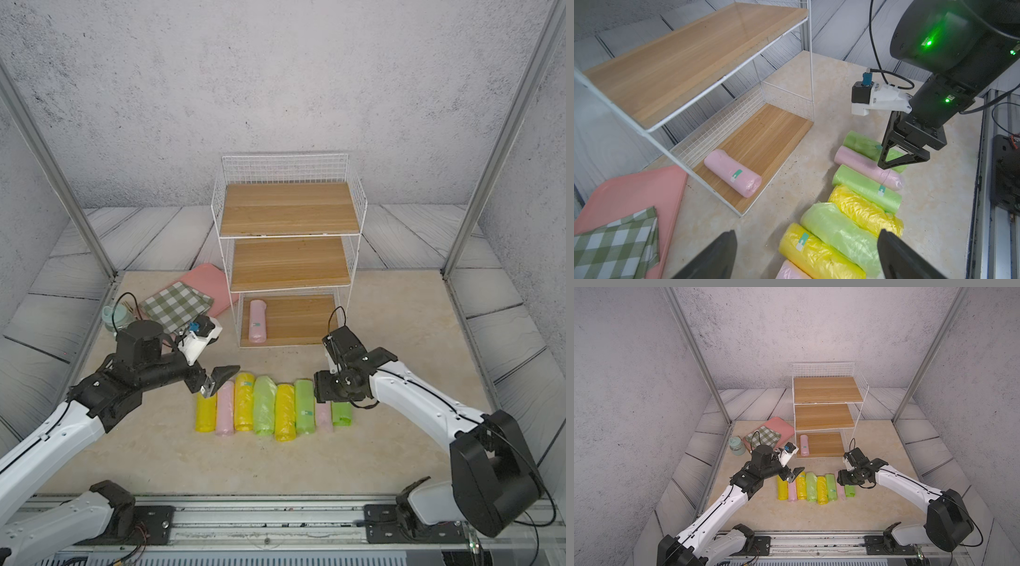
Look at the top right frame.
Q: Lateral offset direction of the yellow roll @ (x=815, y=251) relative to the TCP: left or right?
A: right
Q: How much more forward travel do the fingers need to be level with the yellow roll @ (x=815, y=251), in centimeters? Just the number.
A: 9
